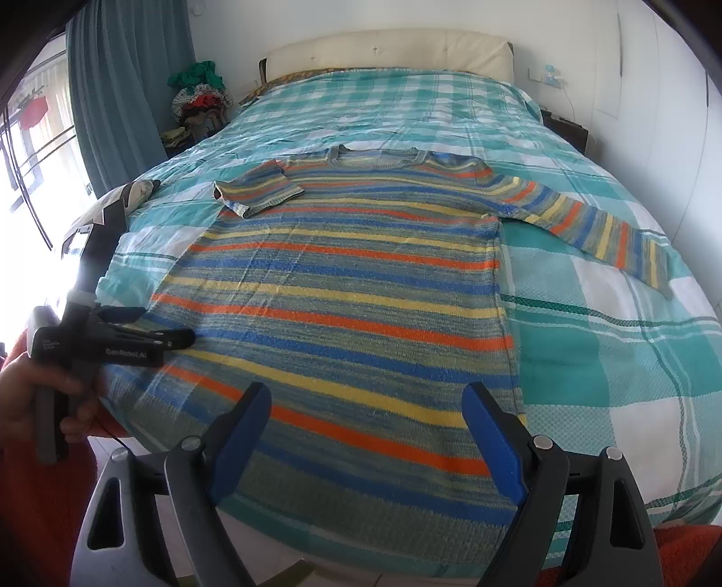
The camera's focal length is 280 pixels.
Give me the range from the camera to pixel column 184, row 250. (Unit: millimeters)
321 millimeters.
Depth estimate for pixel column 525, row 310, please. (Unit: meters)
0.196 meters.
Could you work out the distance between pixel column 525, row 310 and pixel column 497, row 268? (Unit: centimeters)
4.9 centimeters.
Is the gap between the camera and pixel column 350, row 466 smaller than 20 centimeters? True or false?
True.
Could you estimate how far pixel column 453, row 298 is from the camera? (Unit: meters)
0.210 meters.
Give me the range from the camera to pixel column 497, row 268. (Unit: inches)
8.9 inches.
